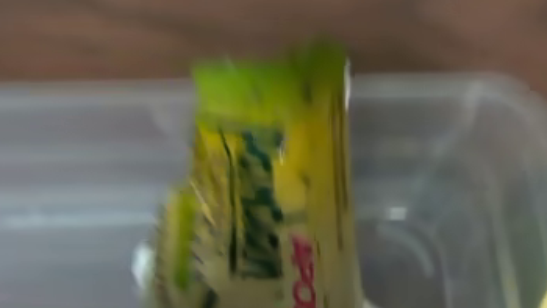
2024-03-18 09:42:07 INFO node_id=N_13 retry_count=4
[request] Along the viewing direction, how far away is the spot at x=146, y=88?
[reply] 0.276m
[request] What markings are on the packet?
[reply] It has dark green vertical lettering and some pink lettering.
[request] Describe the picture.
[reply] A blurry close-up of a shiny yellow and green packet over a clear plastic container on a brown surface.
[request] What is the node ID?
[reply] N_13
